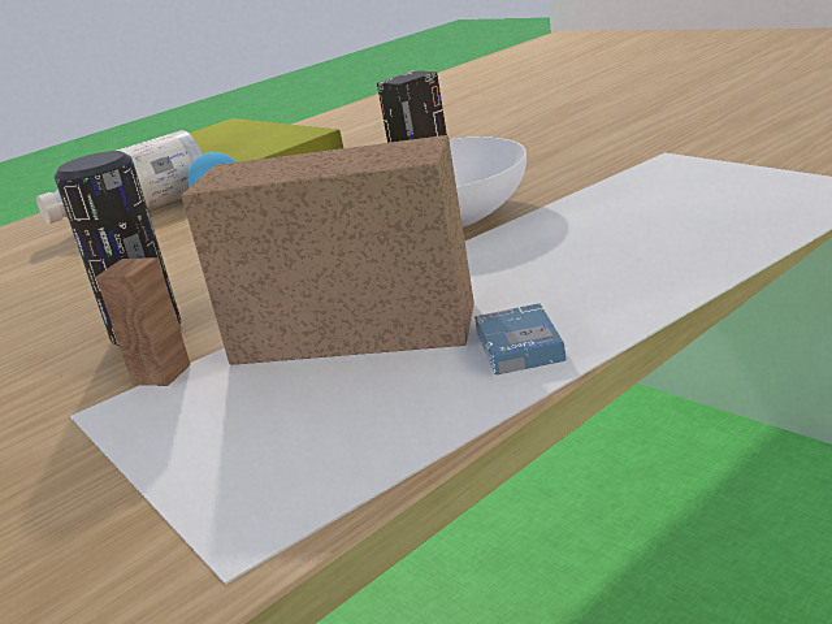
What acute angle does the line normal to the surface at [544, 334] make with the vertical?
0 degrees
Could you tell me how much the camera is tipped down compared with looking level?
25 degrees
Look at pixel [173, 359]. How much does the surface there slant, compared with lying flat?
90 degrees
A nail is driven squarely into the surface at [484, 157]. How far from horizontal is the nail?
27 degrees
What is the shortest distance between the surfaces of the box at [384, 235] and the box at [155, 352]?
2.9 cm
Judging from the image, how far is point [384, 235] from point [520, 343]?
10.4 cm
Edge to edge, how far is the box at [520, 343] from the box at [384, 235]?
0.6 cm
